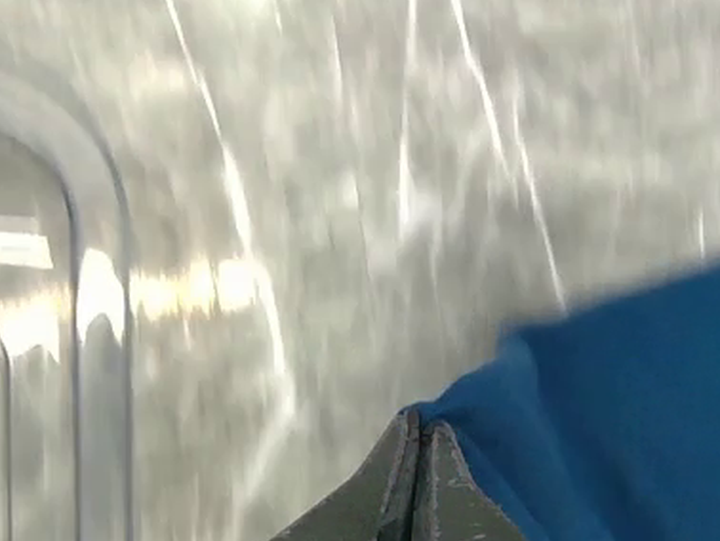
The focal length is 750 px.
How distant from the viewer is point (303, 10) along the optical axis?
0.924ft

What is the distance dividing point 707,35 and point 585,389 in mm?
149

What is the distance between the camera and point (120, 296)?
0.28 meters

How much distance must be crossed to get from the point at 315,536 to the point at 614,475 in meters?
0.22

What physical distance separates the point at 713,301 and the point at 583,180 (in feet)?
0.24

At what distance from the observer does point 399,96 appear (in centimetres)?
28.3

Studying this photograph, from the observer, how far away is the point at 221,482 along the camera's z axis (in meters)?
0.28

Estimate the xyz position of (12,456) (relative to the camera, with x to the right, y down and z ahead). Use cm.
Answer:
(-12.1, 6.6, 27.2)

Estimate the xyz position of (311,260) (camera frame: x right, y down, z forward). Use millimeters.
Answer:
(-17, -3, 280)

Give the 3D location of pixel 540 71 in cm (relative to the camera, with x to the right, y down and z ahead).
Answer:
(6.9, -7.6, 28.7)

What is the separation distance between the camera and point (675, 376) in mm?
283

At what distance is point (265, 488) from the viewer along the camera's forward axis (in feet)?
0.91

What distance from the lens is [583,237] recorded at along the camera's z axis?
11.27 inches

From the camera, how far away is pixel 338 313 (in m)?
0.28

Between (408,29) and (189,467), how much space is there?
0.18 metres

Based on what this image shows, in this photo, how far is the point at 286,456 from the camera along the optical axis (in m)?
0.28

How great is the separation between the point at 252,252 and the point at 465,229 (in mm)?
79

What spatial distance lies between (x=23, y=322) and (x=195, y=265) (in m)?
0.06
